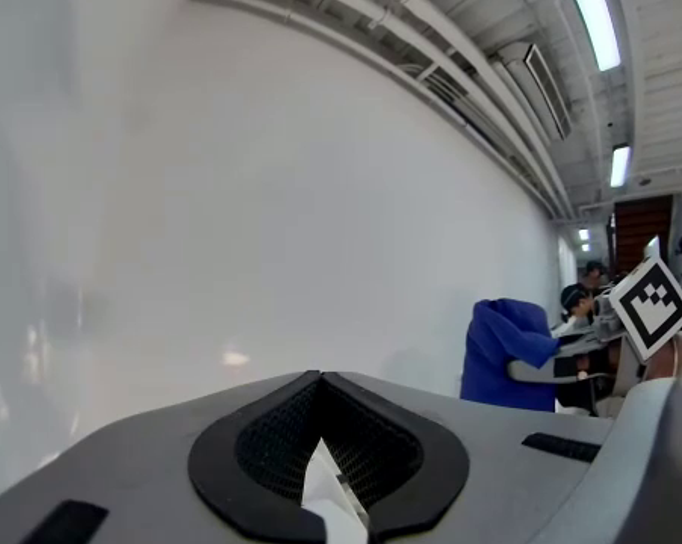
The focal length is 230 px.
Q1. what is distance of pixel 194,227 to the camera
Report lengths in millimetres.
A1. approx. 694 mm

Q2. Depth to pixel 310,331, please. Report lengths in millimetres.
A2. approx. 961 mm

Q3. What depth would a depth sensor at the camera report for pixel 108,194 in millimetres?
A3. approx. 509 mm

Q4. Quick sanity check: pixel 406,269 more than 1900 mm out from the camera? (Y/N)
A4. N

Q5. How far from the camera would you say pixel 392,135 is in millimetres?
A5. approx. 1265 mm

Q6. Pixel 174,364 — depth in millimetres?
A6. approx. 655 mm

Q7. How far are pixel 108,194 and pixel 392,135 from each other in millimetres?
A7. approx. 1454 mm

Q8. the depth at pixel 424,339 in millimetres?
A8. approx. 1412 mm

